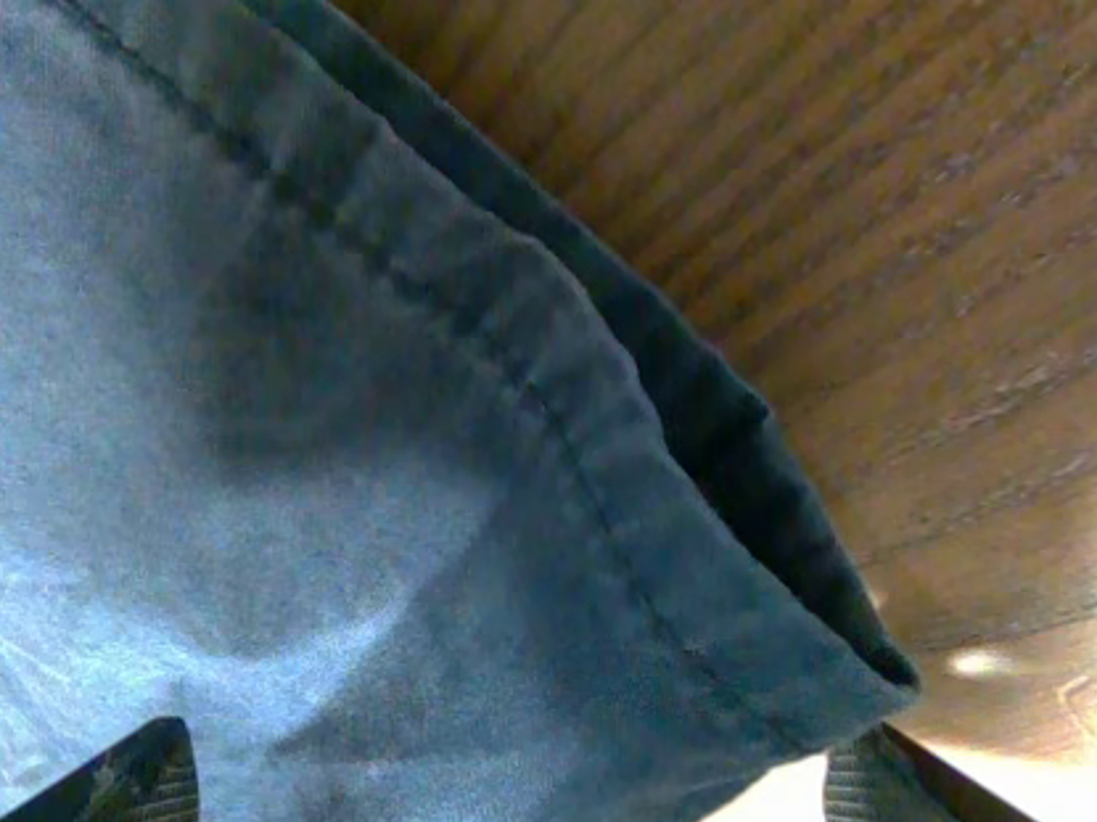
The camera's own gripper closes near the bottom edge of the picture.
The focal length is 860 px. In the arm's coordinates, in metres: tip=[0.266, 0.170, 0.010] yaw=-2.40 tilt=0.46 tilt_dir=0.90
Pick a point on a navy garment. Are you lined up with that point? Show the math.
Navy garment: at (191, 418)
Spot straight below the gripper: (547, 716)
Gap right in the picture: about -0.053 m
Gap up in the picture: about 0.028 m
Picture right, in the arm's axes = (cos(yaw), sin(yaw)) = (cos(-2.40), sin(-2.40)) = (-0.737, -0.675)
Picture up, in the arm's axes = (-sin(yaw), cos(yaw)) = (0.675, -0.737)
Move = gap right * picture right + gap up * picture up = -0.053 * (-0.737, -0.675) + 0.028 * (0.675, -0.737) = (0.058, 0.015) m
Goal = tip + move = (0.266, 0.170) + (0.058, 0.015) = (0.324, 0.185) m
Length of the move = sqrt(0.058^2 + 0.015^2) = 0.060 m
Lined up (within 0.02 m)? 0.060 >= 0.02, so no
